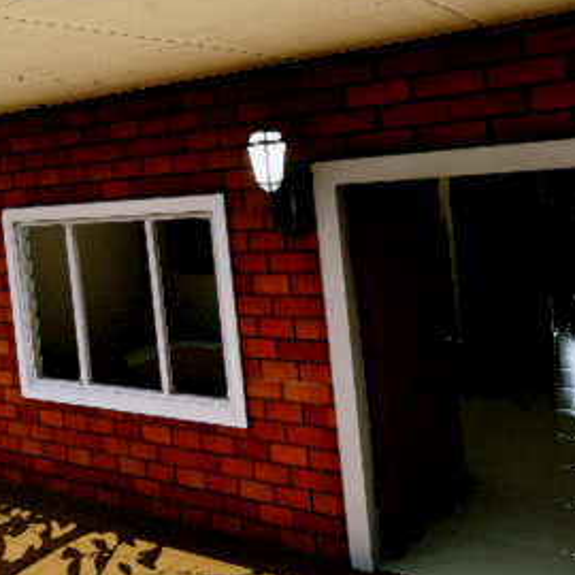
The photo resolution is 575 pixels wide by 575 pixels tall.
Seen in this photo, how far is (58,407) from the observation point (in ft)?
16.8

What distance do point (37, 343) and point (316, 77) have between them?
119 inches

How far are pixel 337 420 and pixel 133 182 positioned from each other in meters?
1.93

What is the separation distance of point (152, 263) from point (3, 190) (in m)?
1.47

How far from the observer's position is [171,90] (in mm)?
4036

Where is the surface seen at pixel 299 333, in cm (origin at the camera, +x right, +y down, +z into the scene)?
(6, 22, 396)

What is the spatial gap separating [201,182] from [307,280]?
89 cm

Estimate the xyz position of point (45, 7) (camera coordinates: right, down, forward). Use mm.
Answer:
(-715, -832, 1893)

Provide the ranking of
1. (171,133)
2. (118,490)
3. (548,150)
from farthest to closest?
(118,490) > (171,133) > (548,150)

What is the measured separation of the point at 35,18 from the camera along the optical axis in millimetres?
2010

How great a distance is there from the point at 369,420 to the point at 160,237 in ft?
15.6

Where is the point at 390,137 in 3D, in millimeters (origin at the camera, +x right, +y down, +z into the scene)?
(529, -789, 3420)

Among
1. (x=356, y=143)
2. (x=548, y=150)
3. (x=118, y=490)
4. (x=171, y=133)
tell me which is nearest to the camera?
(x=548, y=150)

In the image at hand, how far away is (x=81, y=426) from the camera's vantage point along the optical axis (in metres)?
5.04

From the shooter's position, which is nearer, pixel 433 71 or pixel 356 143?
pixel 433 71

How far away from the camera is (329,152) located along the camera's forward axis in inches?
142

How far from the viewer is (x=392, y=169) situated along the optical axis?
11.2 ft

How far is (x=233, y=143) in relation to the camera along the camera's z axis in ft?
12.8

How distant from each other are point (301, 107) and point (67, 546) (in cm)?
310

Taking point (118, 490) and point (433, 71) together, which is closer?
point (433, 71)

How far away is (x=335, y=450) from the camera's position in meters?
4.01

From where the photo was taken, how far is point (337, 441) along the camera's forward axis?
3995 millimetres
